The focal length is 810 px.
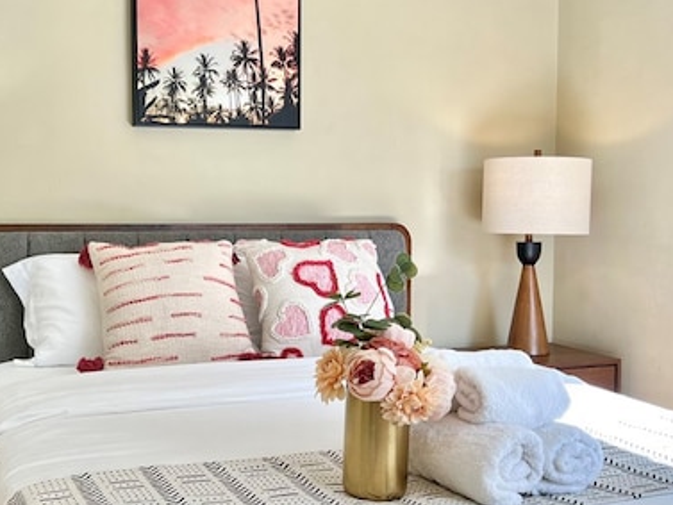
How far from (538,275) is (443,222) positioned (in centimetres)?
57

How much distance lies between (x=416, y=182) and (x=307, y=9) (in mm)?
843

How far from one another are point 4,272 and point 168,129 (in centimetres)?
80

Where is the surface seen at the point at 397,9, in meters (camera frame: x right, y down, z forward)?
(0.25, -1.00, 3.41)

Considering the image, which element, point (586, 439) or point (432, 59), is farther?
point (432, 59)

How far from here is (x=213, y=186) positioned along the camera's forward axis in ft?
10.1

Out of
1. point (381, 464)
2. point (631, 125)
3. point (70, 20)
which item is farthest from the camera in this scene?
point (631, 125)

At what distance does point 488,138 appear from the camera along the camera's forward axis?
143 inches

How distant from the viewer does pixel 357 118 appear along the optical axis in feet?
11.0

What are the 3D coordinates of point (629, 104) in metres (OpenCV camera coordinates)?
(1.15, -0.59, 3.38)

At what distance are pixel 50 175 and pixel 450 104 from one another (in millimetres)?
1701

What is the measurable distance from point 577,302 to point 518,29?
1220 mm

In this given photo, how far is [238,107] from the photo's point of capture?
122 inches

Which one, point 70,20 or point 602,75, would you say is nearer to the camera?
point 70,20

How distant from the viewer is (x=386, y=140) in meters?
3.41

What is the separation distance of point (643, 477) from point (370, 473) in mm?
525

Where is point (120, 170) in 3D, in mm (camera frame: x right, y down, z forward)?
(-793, -302, 2927)

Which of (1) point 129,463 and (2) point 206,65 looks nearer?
(1) point 129,463

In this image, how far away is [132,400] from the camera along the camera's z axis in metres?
1.94

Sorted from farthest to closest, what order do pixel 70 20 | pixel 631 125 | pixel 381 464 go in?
1. pixel 631 125
2. pixel 70 20
3. pixel 381 464

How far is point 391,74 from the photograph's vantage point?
3407mm

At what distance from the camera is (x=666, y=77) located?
10.5ft

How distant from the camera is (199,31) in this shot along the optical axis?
3.00 m
